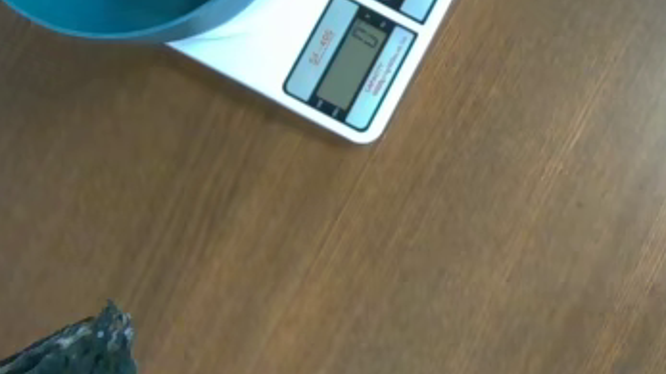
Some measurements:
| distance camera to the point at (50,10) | 0.334 m |
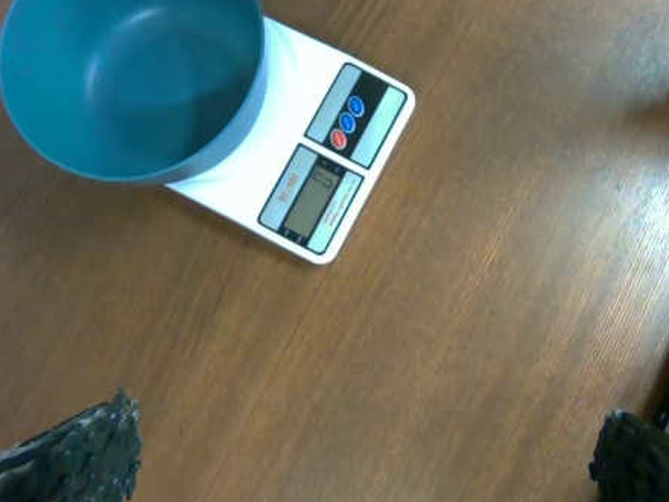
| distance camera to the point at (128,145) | 0.372 m |
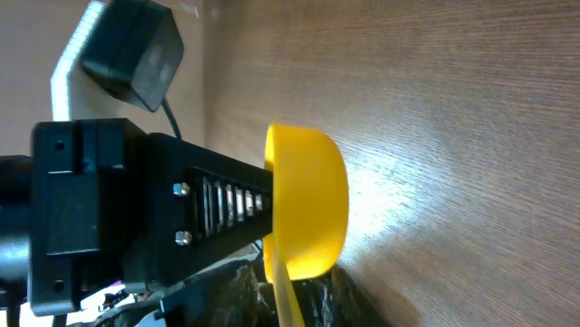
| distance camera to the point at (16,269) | 0.121 m |
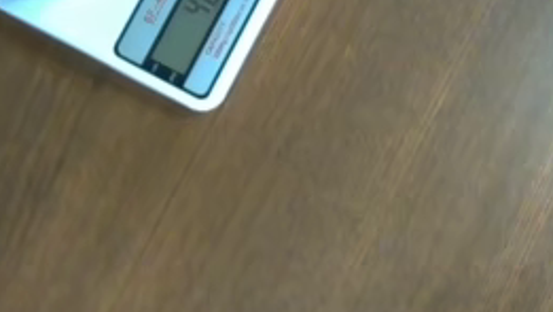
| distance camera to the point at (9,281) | 0.376 m |
